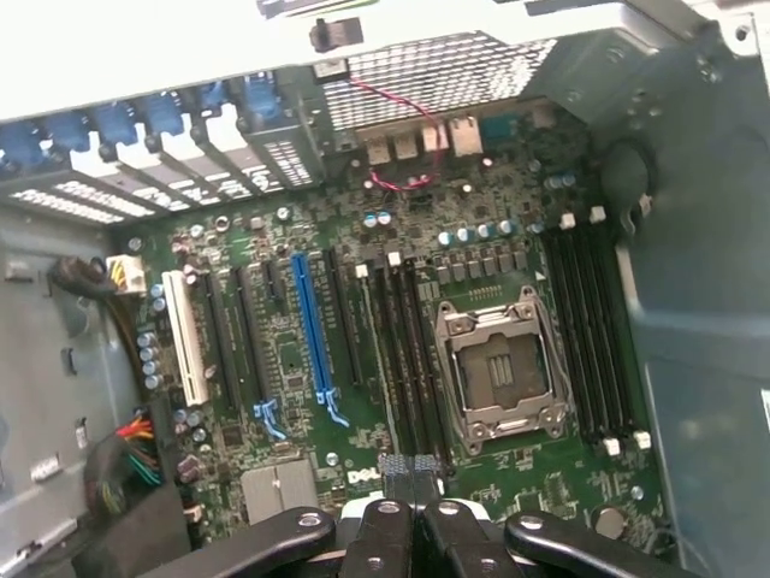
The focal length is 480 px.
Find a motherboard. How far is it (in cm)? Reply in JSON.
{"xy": [343, 324], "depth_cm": 30.9}
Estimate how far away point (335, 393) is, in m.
0.31
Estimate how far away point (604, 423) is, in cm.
31.4
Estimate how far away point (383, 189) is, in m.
0.32
